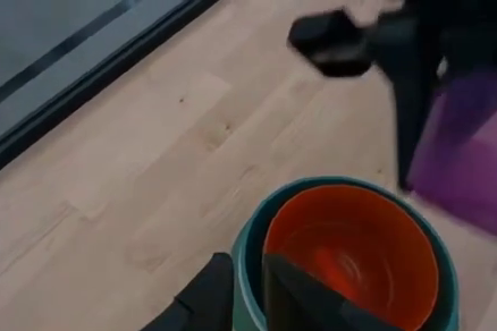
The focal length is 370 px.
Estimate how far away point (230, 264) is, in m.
0.10
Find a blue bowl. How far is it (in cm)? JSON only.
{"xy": [439, 330], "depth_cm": 23.9}
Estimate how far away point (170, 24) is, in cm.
49.9
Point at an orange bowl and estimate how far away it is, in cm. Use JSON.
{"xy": [344, 232], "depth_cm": 29.9}
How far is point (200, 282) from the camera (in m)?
0.08
